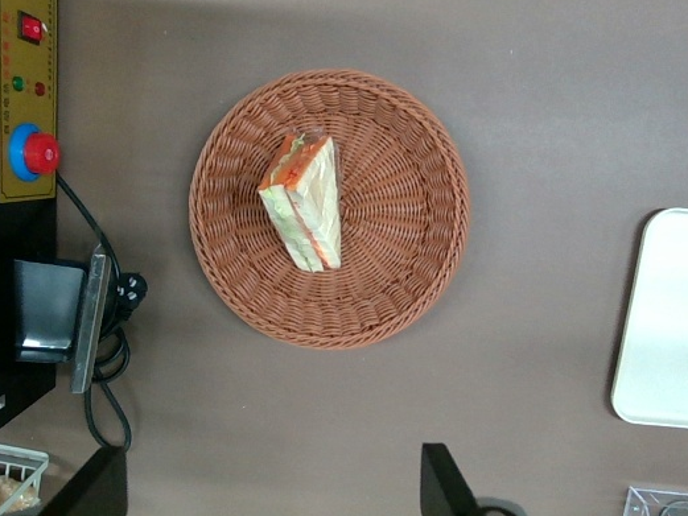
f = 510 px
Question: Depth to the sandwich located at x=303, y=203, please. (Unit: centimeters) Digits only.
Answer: 45.9

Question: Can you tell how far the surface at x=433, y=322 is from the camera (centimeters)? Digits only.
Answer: 60.4

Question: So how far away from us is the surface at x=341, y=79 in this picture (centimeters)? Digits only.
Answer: 51.2

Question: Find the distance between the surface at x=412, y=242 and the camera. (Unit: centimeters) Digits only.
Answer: 57.5

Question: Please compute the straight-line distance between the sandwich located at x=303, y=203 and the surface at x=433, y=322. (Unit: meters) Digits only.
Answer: 0.238

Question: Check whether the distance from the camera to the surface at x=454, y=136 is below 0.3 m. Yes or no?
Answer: no

